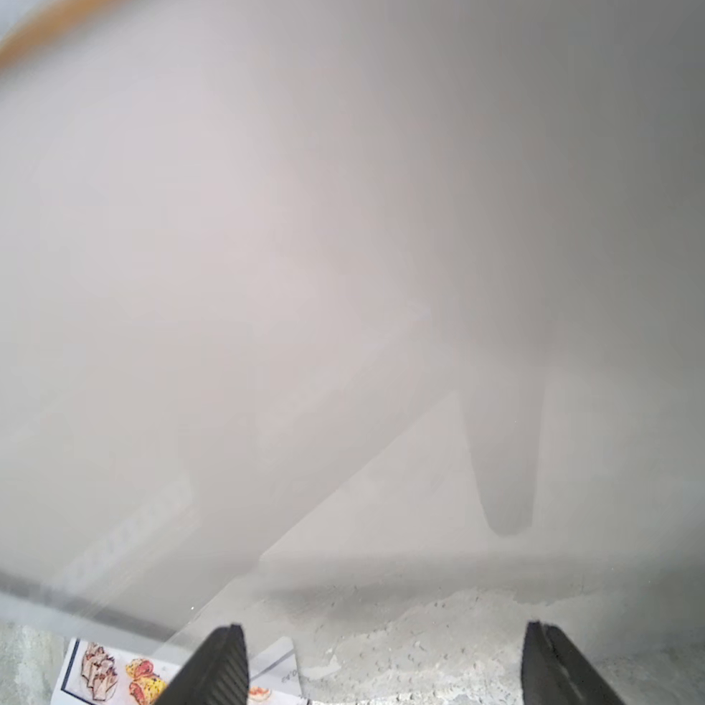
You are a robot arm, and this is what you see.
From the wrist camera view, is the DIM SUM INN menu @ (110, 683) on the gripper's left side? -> yep
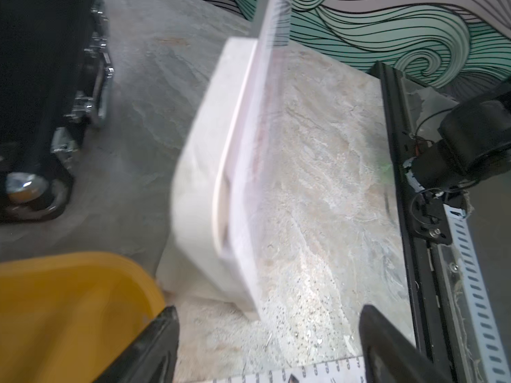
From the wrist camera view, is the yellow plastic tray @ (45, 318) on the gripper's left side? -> yep
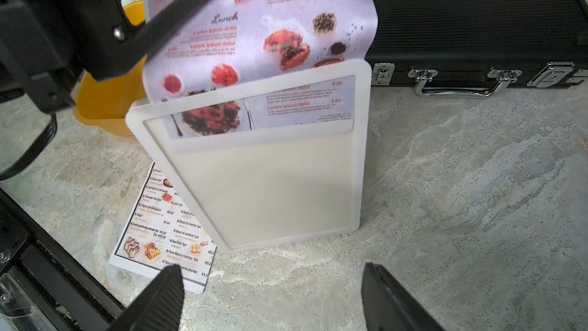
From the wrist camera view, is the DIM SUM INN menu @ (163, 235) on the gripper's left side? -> yep
